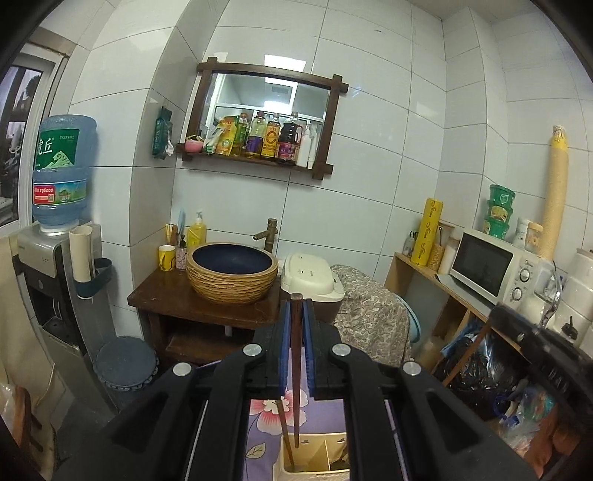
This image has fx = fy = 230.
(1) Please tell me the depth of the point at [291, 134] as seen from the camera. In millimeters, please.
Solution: 923 mm.
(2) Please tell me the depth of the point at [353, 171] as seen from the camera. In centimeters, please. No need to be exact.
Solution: 111 cm.
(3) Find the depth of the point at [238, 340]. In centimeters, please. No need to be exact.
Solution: 102 cm.
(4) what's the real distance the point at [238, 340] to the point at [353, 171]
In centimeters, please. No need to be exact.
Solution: 103 cm.
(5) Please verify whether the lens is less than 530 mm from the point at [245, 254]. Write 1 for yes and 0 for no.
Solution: 0
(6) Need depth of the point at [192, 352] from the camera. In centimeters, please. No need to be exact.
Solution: 85 cm.
